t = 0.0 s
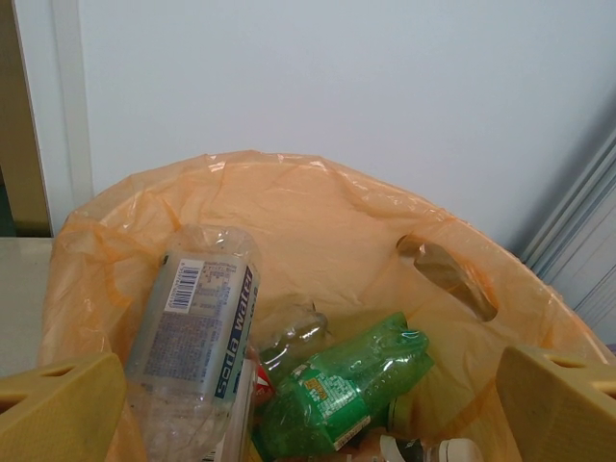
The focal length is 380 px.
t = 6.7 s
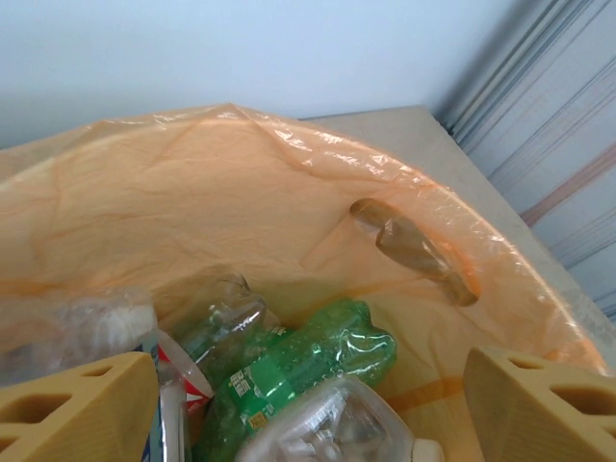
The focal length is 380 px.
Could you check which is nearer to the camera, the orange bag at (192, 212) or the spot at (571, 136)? orange bag at (192, 212)
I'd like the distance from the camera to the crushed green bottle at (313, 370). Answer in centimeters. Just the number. 22.4
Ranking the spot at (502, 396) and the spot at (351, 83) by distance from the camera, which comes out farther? spot at (351, 83)
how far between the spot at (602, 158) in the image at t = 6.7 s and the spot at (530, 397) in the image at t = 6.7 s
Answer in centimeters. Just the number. 76.9
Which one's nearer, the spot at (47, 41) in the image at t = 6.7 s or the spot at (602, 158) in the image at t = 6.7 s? spot at (47, 41) in the image at t = 6.7 s
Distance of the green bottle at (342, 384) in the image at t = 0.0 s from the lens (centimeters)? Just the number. 26.0
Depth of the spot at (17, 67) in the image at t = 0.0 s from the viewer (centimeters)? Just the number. 45.2
